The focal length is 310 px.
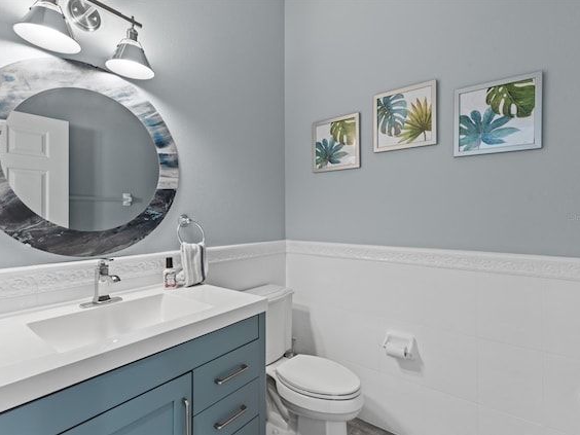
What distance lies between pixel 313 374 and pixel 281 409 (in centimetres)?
28

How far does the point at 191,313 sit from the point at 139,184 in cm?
70

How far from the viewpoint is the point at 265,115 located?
2.19 metres

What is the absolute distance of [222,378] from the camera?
3.60 feet

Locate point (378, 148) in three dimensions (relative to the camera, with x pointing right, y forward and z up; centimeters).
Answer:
(53, 190, 41)

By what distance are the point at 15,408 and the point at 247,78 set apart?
1953 mm

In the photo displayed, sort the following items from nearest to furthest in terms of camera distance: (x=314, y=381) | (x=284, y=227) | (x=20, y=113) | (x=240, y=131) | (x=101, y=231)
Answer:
(x=20, y=113) < (x=101, y=231) < (x=314, y=381) < (x=240, y=131) < (x=284, y=227)

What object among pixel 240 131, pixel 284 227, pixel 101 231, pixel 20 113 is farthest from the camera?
pixel 284 227

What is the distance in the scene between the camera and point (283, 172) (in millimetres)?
2343

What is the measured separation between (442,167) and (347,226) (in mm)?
652

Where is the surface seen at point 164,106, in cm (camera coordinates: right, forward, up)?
(-64, 155, 56)

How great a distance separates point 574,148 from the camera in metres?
1.38

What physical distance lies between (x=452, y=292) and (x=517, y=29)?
1.28m

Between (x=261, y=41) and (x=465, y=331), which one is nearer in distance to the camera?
(x=465, y=331)

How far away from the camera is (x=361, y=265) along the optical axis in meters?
1.97

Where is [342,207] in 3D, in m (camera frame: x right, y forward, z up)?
(0.34, 2.07, 0.07)

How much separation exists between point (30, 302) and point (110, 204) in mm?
474

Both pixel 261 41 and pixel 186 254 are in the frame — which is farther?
pixel 261 41

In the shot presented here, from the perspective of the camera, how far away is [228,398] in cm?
112

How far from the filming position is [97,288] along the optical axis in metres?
1.20

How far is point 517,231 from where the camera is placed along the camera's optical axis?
1.50 meters

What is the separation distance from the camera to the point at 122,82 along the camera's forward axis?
140cm

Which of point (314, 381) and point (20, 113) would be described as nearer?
point (20, 113)
